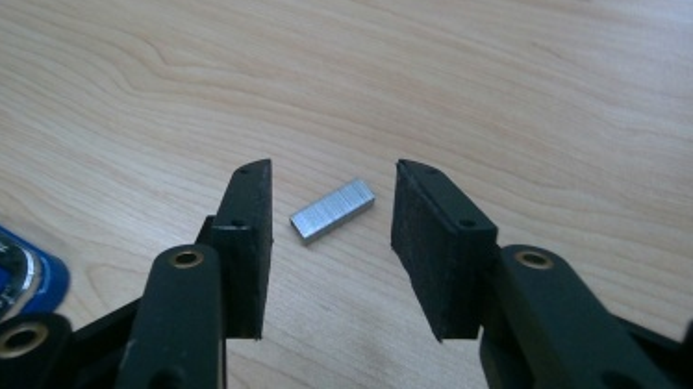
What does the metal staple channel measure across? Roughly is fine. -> 13 millimeters
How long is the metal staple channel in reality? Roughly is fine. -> 34 millimeters
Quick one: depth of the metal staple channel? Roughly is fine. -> 170 millimeters
